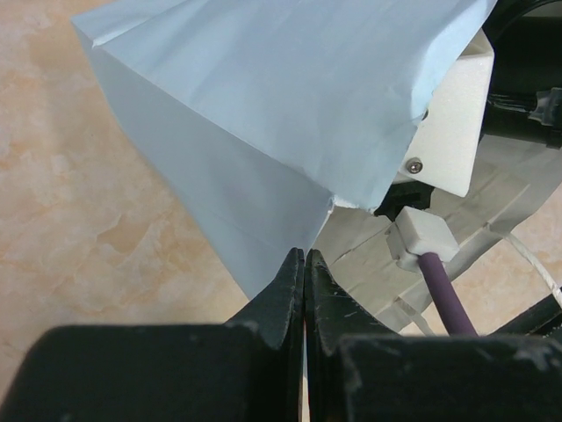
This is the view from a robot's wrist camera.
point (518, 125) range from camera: 16.5 cm
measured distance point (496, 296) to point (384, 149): 36.0 cm
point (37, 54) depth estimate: 34.0 cm
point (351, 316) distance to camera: 8.4 cm
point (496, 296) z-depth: 39.9 cm
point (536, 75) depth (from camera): 15.1 cm
